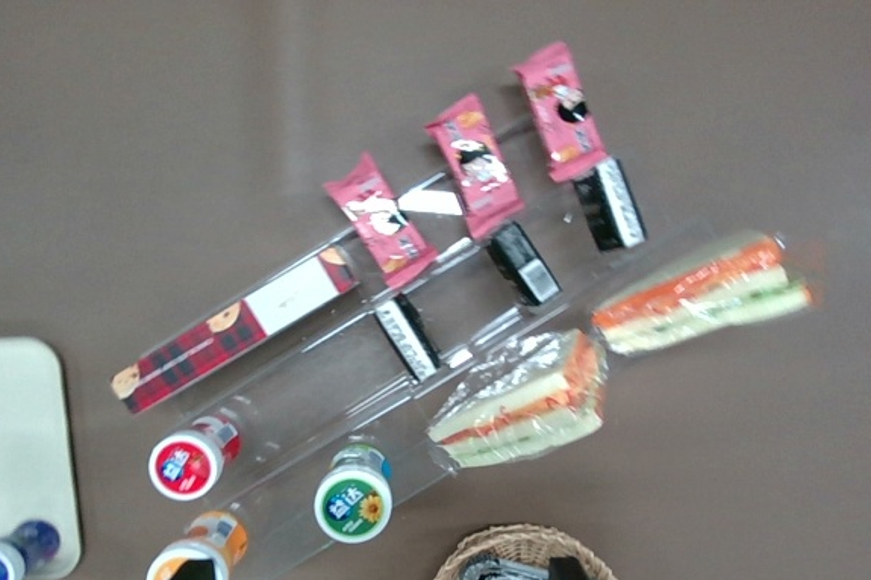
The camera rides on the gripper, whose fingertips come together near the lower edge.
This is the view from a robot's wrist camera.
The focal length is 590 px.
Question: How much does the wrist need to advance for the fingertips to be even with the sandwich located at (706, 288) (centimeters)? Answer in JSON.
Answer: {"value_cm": 27.9}

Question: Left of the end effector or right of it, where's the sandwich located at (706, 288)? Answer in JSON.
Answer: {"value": "right"}

